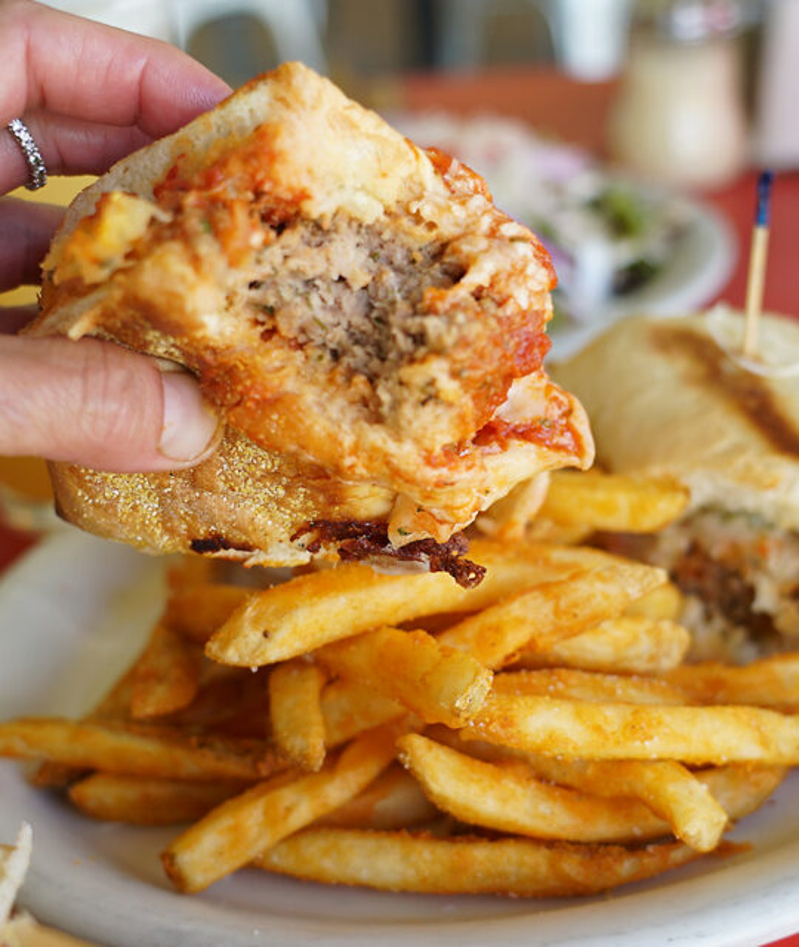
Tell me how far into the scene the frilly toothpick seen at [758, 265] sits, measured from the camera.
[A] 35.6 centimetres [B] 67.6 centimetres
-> [A]
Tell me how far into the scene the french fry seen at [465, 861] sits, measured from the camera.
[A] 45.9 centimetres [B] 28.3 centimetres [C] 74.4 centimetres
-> [B]
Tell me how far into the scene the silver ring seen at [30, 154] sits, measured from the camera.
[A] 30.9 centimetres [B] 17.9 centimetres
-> [A]
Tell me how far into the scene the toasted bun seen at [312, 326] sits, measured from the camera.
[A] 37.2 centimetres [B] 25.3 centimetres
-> [B]
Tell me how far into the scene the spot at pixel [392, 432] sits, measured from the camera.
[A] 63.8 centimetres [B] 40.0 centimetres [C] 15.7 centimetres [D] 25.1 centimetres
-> [D]
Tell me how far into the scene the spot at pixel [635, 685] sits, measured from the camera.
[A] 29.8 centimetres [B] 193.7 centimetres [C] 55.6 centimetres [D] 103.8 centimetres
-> [A]
